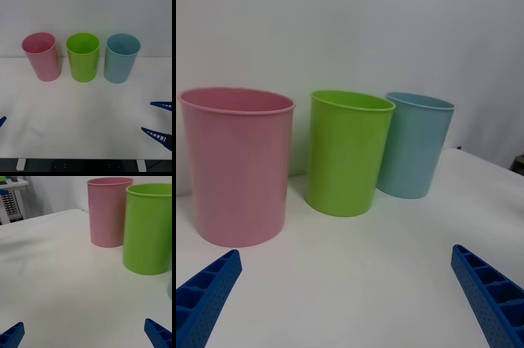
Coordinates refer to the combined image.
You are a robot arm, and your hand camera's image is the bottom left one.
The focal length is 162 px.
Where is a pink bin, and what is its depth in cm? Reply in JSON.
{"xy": [107, 213], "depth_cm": 55.8}
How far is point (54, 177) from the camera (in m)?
1.202
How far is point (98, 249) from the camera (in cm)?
63.4
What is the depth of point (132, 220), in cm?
42.7
